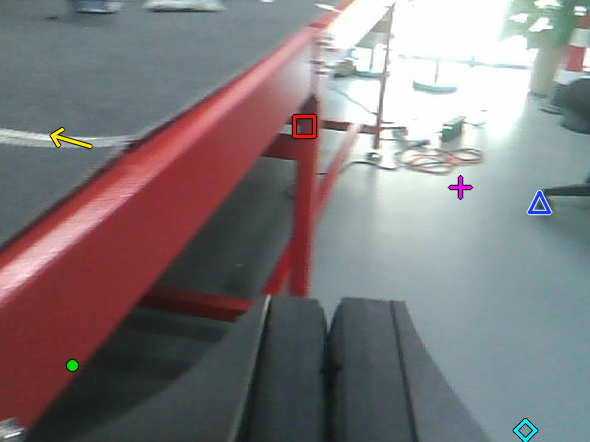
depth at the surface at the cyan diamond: 1.3 meters
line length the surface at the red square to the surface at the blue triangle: 1.4 meters
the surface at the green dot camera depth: 0.4 meters
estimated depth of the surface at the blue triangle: 2.2 meters
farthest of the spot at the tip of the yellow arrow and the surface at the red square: The surface at the red square
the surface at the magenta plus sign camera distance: 2.4 meters
